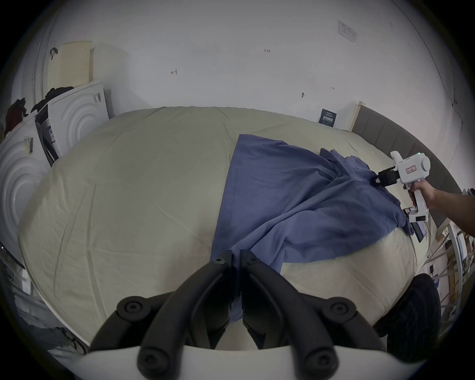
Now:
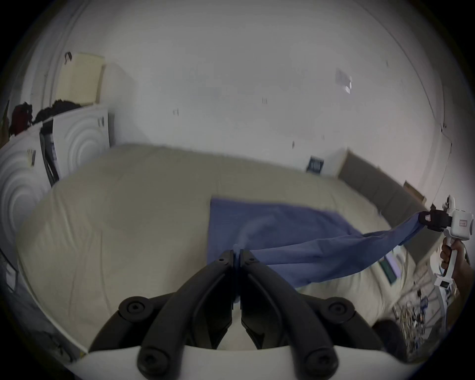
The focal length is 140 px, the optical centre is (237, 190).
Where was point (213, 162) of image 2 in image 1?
[218, 112]
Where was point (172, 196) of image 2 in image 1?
[173, 140]
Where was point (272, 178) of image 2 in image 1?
[284, 124]
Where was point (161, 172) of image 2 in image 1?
[162, 124]
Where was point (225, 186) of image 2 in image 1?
[234, 129]
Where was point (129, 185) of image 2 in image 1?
[127, 140]
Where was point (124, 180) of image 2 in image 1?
[122, 138]
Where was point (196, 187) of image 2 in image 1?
[201, 131]
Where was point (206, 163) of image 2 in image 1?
[211, 114]
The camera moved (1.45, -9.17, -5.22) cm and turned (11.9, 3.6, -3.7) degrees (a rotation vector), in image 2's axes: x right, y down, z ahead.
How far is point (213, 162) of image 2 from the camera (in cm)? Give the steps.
In image 1: (218, 112)
Lens distortion: too large to triangulate
Depth ≈ 65.8 cm
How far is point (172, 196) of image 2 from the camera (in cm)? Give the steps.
In image 1: (173, 140)
Lens distortion: too large to triangulate
Depth ≈ 40.2 cm
